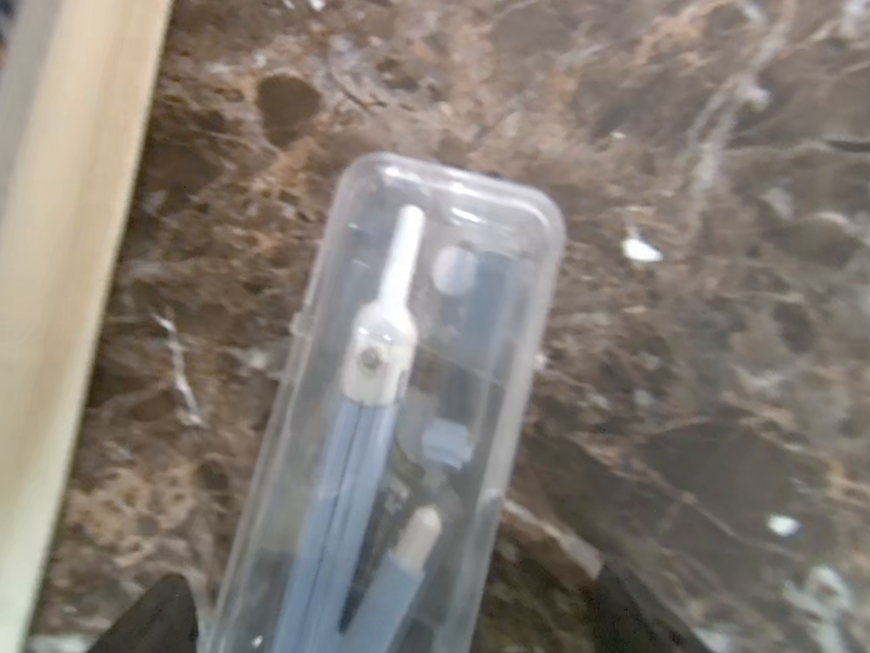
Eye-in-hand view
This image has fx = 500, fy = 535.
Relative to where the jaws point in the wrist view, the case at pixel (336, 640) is 0.4 in down.
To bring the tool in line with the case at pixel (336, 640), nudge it left.
